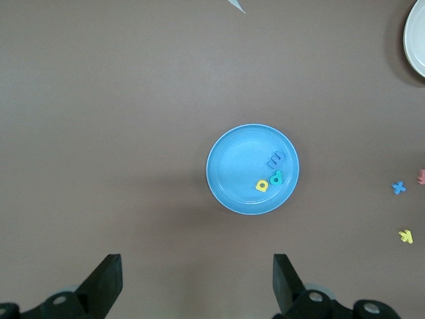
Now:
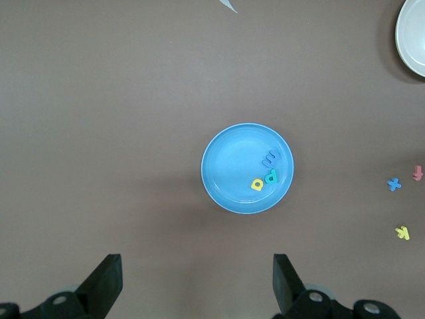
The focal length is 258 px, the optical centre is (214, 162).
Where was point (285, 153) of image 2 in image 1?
[291, 154]
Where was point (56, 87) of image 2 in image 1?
[62, 84]
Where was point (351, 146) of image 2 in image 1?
[357, 149]
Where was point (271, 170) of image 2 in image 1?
[276, 171]
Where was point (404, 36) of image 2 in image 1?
[412, 40]
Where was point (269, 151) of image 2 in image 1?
[275, 153]
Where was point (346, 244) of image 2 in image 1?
[349, 247]
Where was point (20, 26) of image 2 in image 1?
[28, 22]
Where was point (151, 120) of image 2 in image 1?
[157, 119]
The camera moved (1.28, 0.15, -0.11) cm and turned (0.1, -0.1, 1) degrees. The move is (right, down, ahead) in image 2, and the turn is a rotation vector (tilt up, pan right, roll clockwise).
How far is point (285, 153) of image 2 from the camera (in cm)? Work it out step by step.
Same point in image 1: (291, 154)
Lens distortion: small
Without the rotation = (291, 154) rotated by (-0.1, 0.1, -1) degrees = (291, 153)
Disparity in x = 291 - 285 = 6 px, too small to triangulate
Depth ≈ 54.8 cm
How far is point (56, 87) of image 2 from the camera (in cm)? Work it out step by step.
Same point in image 1: (62, 84)
Lens distortion: small
Without the rotation = (62, 84) rotated by (-0.1, 0.1, -1) degrees = (61, 87)
Disparity in x = 61 - 56 = 5 px, too small to triangulate
Depth ≈ 54.4 cm
